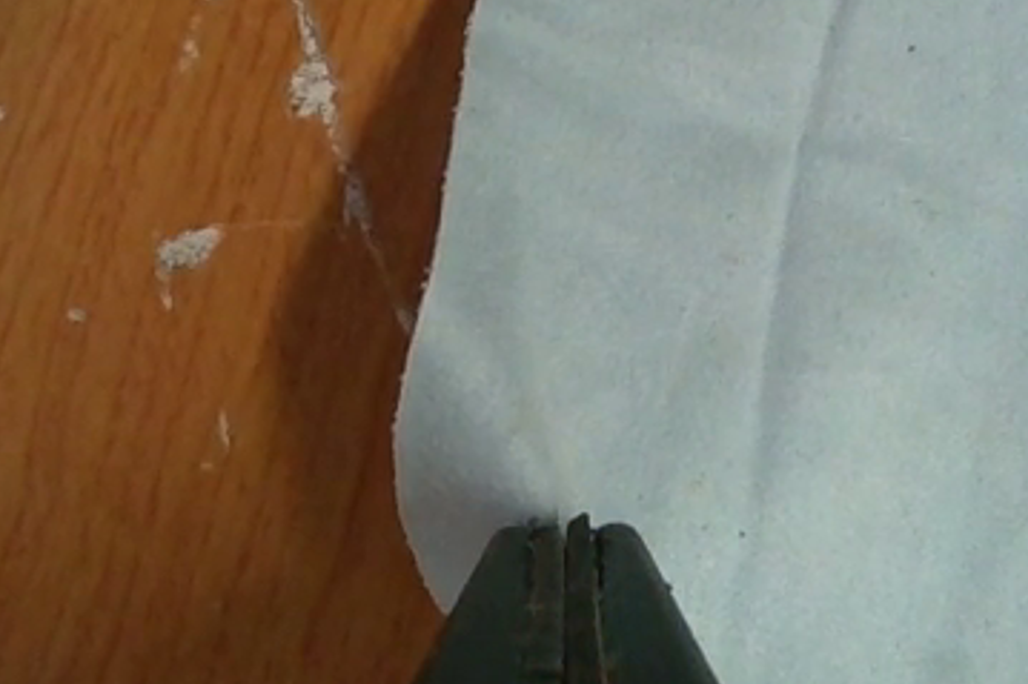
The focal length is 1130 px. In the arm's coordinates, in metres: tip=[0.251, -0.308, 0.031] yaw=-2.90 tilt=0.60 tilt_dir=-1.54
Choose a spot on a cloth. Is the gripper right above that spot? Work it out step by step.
Cloth: at (952, 241)
Where the gripper would land: (561, 596)
Error right in the picture ≈ 0.047 m
Error up in the picture ≈ 0.033 m
Picture right, in the arm's axes = (cos(yaw), sin(yaw)) = (cos(-2.90), sin(-2.90)) = (-0.971, -0.239)
Picture up, in the arm's axes = (-sin(yaw), cos(yaw)) = (0.239, -0.971)
Move = error right · picture right + error up · picture up = 0.047 · (-0.971, -0.239) + 0.033 · (0.239, -0.971) = (-0.038, -0.043) m
Goal = tip + move = (0.251, -0.308) + (-0.038, -0.043) = (0.213, -0.351) m
Length of the move = √((-0.038)² + (-0.043)²) = 0.057 m
Lined up (within 0.02 m)? 0.057 ≥ 0.02, so no
